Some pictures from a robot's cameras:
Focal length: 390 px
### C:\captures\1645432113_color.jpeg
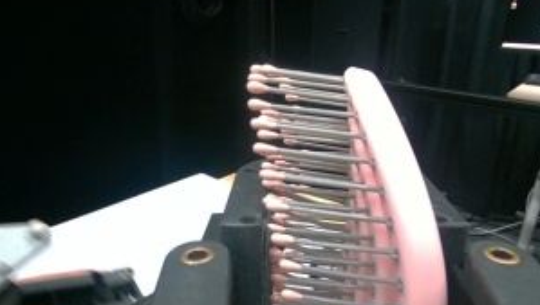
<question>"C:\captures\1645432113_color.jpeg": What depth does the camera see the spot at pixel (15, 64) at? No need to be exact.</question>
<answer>The depth is 102 cm.</answer>
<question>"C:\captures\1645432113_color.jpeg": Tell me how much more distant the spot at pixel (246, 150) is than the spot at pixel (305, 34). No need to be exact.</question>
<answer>My estimate is 24 cm.</answer>
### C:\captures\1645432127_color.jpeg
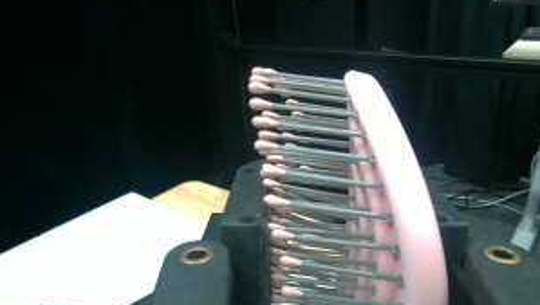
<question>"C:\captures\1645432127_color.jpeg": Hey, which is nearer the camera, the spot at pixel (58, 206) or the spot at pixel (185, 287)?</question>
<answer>The spot at pixel (185, 287), it seems.</answer>
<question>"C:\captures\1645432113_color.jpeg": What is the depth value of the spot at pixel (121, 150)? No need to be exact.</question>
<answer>I'd estimate 130 cm.</answer>
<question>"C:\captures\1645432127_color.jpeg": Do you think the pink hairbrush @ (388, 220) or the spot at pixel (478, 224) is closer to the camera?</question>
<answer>Going with the pink hairbrush @ (388, 220).</answer>
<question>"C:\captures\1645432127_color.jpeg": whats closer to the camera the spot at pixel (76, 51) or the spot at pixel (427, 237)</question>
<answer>The spot at pixel (427, 237) is closer to the camera.</answer>
